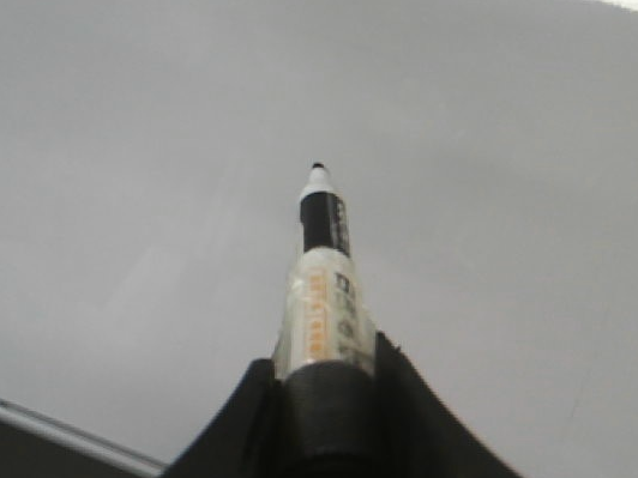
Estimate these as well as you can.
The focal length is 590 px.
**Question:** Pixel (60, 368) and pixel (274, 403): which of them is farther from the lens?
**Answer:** pixel (60, 368)

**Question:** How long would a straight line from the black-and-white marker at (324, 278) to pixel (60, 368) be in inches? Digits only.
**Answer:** 13.6

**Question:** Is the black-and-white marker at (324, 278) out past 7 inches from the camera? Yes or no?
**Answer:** no

